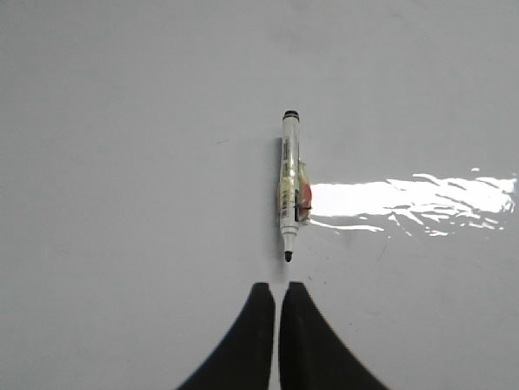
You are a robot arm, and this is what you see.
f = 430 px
Is the white marker at x=289, y=189 less than 10 cm from the gripper's fingertips?
[A] Yes
[B] No

B

